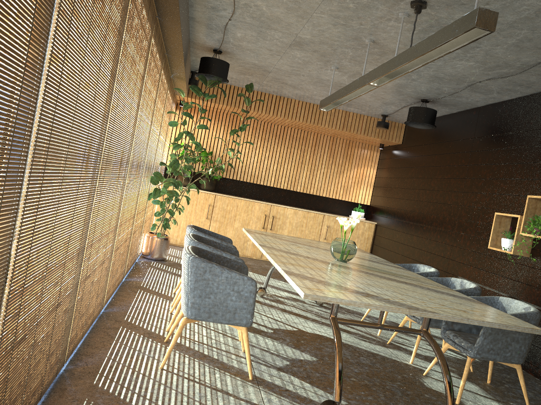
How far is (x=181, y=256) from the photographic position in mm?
8877

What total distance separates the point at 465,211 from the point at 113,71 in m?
5.94

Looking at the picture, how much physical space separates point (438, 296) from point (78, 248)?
2882 mm

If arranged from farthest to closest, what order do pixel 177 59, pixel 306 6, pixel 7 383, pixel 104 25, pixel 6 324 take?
1. pixel 177 59
2. pixel 306 6
3. pixel 104 25
4. pixel 7 383
5. pixel 6 324

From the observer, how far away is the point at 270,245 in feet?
17.6

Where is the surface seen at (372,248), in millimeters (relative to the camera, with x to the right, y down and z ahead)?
(2323, 1050, 10644)

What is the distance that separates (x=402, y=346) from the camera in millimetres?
5645

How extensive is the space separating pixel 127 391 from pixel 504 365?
454 centimetres

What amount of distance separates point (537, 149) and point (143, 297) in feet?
17.4

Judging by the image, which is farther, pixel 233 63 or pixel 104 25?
pixel 233 63

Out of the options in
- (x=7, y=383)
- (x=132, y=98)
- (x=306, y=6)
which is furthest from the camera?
(x=306, y=6)

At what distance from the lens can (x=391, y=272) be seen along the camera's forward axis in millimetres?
4973

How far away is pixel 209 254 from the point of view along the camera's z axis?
4.29 meters

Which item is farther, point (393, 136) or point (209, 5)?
point (393, 136)

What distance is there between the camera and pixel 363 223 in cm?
1063

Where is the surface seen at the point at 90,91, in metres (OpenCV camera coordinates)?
(-1.03, -0.64, 2.68)

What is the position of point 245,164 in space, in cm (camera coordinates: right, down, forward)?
(-58, -87, 1074)

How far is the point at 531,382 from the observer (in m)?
5.19

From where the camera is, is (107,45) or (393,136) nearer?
(107,45)

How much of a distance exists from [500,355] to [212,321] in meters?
2.59

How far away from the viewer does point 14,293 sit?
2.03m

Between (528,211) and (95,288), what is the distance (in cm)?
498

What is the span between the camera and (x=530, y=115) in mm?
6282
